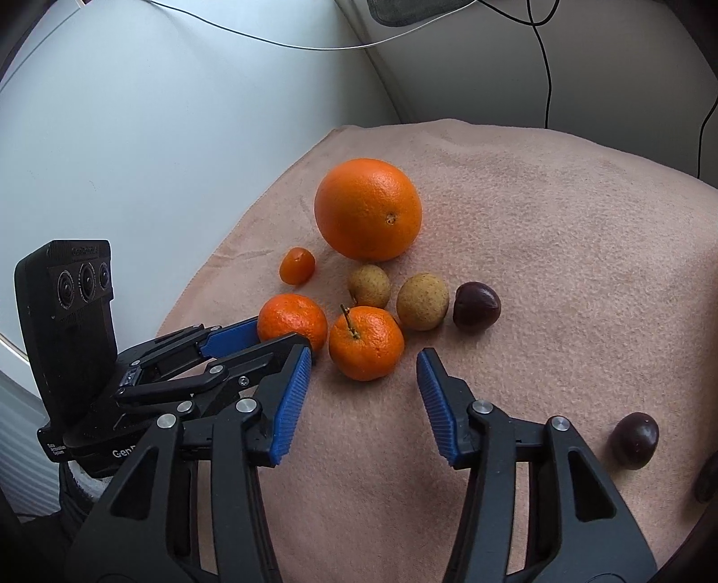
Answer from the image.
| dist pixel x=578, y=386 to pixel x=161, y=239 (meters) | 0.350 |
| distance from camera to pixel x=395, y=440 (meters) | 0.112 |
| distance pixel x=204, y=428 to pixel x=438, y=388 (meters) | 0.078 |
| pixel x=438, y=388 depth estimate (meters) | 0.088 |
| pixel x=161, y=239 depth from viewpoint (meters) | 0.233 |
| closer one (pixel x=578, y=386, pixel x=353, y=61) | pixel x=578, y=386 |
